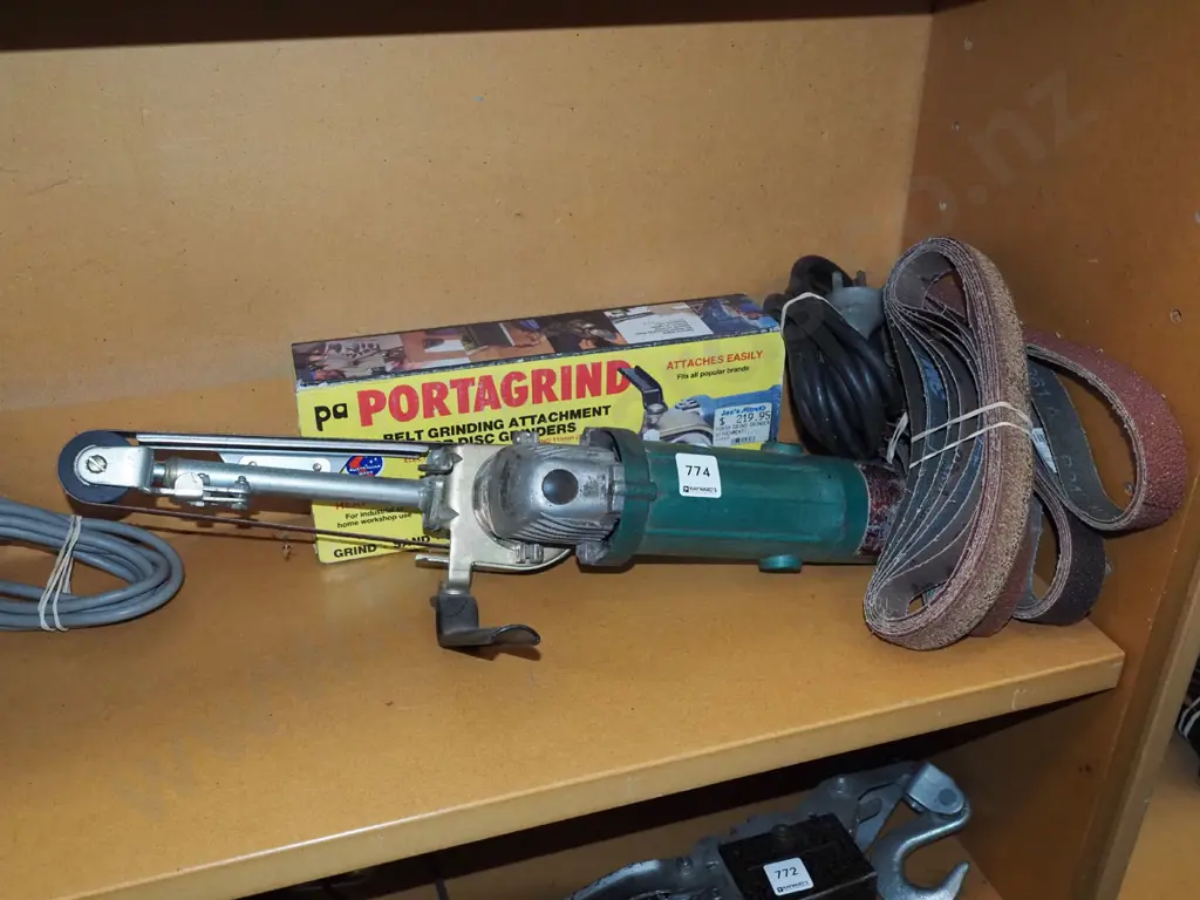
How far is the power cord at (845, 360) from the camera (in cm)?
75.4
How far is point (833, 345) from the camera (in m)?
0.713
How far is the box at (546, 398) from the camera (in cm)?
72.7
